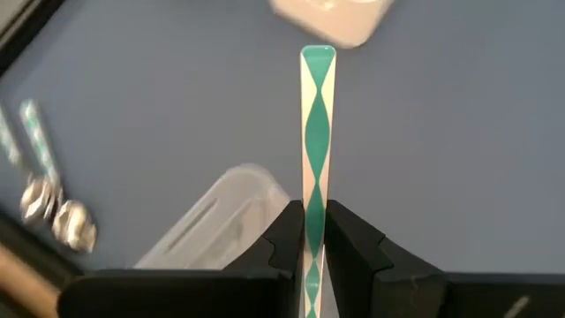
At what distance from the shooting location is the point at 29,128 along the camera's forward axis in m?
0.30

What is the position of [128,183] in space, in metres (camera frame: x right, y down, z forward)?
(-0.158, 0.022, 0.287)

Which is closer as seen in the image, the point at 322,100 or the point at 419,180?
the point at 322,100

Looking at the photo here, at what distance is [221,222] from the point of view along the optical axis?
277 millimetres

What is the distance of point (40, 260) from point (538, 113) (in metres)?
0.51

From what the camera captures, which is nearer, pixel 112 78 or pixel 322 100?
pixel 322 100

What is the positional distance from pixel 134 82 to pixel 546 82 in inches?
17.11

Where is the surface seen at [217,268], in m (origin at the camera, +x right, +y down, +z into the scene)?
(-0.064, 0.100, 0.269)

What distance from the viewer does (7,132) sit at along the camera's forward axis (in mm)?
298

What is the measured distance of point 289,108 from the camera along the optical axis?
29.7 cm

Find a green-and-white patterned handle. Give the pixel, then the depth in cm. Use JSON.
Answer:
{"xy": [319, 115], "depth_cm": 8.1}

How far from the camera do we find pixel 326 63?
2.98 inches

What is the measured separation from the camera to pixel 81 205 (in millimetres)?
284

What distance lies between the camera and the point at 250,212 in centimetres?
27.8

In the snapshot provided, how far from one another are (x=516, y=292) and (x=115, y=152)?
1.085ft

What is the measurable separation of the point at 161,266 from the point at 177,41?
23.7 centimetres

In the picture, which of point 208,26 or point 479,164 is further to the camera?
point 208,26

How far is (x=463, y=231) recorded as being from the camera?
0.881 feet
